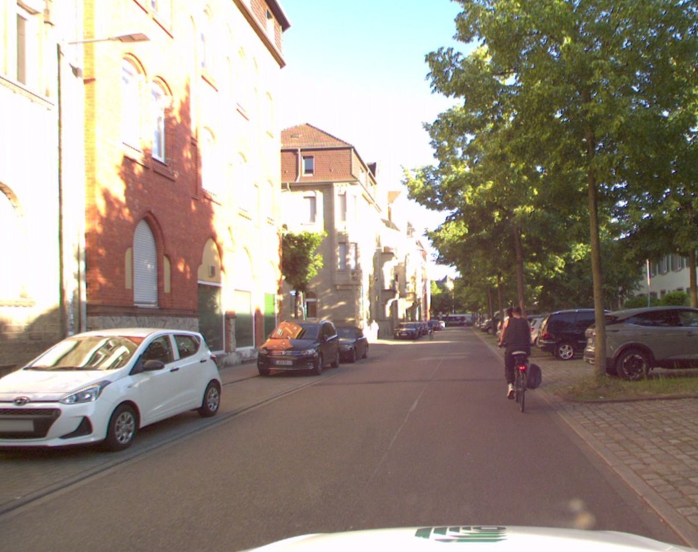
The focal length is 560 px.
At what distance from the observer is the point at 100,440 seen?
24.0 feet

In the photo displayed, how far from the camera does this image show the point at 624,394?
8.81m

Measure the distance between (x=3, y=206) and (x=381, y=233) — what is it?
43753 millimetres

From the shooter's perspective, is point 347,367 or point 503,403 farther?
point 347,367

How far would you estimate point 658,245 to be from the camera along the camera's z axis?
18012 mm

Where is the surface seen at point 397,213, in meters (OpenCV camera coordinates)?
(5.86, -6.98, 63.91)

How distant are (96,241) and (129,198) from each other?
65.1 inches

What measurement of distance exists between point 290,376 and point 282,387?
2.95 m

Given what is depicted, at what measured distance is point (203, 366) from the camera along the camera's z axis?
9.69 m

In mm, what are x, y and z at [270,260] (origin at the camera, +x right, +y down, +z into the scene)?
(-3065, -601, 24545)

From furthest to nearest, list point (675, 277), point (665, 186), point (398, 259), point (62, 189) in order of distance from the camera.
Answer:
1. point (398, 259)
2. point (675, 277)
3. point (62, 189)
4. point (665, 186)

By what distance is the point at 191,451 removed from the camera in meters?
7.14

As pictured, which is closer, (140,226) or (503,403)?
(503,403)

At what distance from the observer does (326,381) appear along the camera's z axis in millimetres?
14713

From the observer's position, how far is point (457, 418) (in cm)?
806

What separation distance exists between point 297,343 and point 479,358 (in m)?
8.08

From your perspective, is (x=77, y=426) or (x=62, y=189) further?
(x=62, y=189)

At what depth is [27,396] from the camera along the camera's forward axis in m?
7.17

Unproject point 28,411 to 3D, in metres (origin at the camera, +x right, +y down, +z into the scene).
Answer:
(-3.61, 1.57, 7.16)

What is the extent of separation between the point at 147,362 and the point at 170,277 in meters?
8.20

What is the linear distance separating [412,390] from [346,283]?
100ft

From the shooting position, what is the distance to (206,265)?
18.9 meters

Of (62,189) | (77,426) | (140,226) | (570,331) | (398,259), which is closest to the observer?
(77,426)
